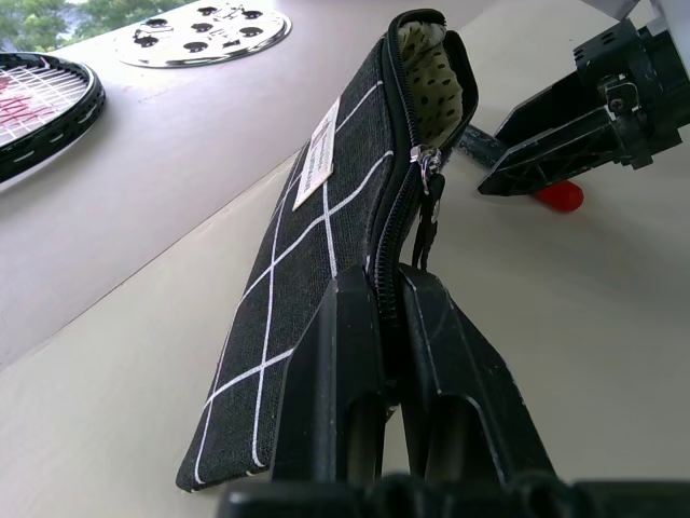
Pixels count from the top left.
**How far is the spot at (435, 124) from where the picture was taken? Answer in cm. No need to be exact. Number only.**
16

**How far is the spot at (185, 98) from where the picture was taken? Answer in cm. No need to be exact. Number only.**
39

**How far is the spot at (366, 322) from where the picture was taken? Answer in cm. No need to be exact. Number only.**
7

**How far is the spot at (228, 362) from where the picture was taken? Answer in cm. No need to be exact. Number only.**
18

